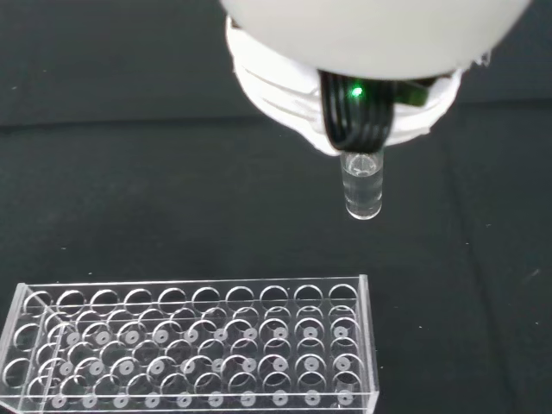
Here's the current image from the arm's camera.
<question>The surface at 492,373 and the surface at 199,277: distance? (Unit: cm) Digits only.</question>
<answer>25</answer>
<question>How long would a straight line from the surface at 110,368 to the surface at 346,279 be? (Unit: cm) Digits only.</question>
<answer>20</answer>
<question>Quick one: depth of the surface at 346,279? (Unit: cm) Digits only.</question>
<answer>45</answer>
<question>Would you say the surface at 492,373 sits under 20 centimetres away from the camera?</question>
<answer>no</answer>
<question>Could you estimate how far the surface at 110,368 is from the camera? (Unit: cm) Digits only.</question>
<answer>42</answer>
